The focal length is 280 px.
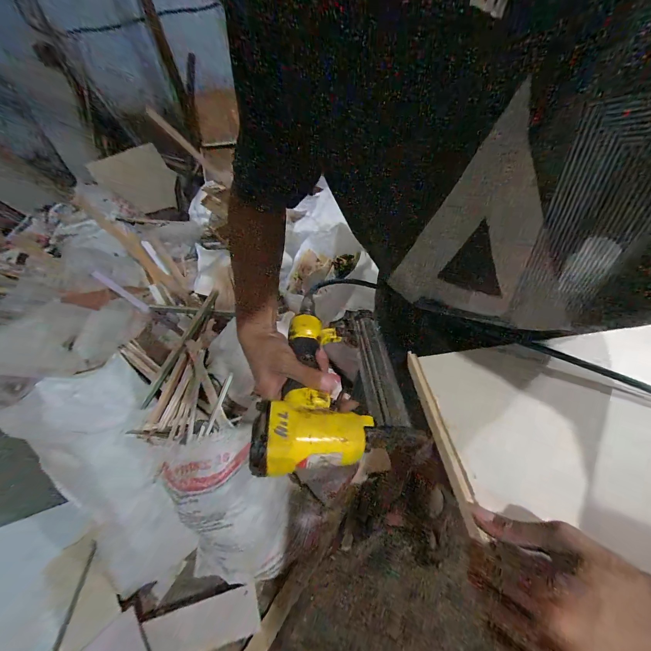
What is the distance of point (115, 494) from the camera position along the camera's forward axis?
0.870 m

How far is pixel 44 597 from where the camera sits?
1.196 m

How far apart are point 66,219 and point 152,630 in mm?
1797

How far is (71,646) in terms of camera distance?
78.2cm

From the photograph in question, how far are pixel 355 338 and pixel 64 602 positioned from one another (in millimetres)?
1917

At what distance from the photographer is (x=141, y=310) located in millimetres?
970

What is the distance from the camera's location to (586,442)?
0.283 meters

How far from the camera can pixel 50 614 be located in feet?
4.007

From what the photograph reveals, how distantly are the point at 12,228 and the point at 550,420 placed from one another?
214.2 centimetres

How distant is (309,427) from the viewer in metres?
0.267

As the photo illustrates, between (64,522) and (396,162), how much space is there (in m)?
1.812

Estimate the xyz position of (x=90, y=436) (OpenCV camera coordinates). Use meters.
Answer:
(-0.682, 0.321, 0.826)

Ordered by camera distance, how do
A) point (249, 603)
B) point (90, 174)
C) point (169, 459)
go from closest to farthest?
point (169, 459), point (249, 603), point (90, 174)

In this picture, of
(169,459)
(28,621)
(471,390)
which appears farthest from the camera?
(28,621)

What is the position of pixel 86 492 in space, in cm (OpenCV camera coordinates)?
(-67.7, 47.4, 80.9)

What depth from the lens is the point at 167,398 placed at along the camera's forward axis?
0.770 meters

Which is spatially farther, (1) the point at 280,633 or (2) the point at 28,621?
(2) the point at 28,621

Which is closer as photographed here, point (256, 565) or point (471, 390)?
point (471, 390)

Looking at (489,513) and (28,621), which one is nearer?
(489,513)

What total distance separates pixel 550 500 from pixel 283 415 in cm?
25.7

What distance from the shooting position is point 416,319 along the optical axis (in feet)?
1.309

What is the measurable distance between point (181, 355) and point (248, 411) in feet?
0.796

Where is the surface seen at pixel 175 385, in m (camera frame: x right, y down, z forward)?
(-0.412, 0.165, 0.782)
